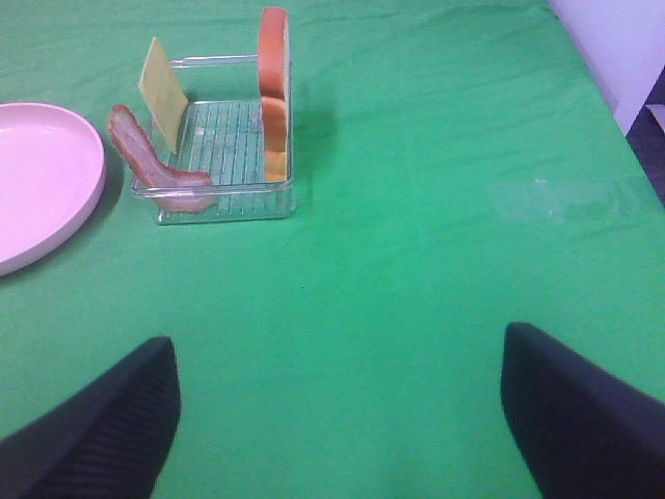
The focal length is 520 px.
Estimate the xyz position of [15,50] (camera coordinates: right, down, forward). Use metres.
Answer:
(-0.381, -0.217, 0.629)

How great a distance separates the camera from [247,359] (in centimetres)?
37.5

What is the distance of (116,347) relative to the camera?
383 millimetres

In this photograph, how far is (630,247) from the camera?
1.412 feet

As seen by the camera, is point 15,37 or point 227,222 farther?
point 15,37

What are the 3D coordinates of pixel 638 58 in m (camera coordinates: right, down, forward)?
(0.323, -0.183, 0.555)

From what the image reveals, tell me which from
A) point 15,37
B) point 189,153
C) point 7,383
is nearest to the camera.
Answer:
point 7,383

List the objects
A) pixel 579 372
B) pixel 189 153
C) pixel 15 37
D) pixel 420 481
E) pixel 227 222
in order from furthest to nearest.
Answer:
pixel 15 37, pixel 189 153, pixel 227 222, pixel 420 481, pixel 579 372

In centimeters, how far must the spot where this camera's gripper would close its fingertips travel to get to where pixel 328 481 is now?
23.7

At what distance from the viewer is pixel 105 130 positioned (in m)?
0.539

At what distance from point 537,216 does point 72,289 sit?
391 millimetres

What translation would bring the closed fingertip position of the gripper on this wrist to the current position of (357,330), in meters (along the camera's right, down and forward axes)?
(0.019, 0.042, 0.267)

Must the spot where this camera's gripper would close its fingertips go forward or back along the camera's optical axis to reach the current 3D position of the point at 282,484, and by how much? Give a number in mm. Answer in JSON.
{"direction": "forward", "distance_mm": 202}

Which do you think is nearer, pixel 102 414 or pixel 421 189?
pixel 102 414

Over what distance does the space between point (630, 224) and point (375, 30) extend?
37.5cm

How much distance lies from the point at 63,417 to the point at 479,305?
0.353 meters

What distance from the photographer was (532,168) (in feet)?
1.611

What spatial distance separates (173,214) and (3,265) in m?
0.132

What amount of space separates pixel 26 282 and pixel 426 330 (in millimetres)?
319

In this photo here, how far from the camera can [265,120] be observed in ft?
1.395

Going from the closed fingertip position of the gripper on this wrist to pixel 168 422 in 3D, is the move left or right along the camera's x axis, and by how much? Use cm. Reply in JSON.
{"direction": "left", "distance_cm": 3.5}

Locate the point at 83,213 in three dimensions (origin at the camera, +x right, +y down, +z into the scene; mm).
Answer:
(-210, -15, 442)

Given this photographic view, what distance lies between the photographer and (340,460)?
1.084 ft

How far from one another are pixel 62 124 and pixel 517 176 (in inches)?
17.43

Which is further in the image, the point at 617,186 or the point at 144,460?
the point at 617,186

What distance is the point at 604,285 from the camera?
40.8 cm

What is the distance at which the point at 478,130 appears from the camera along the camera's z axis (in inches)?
20.78
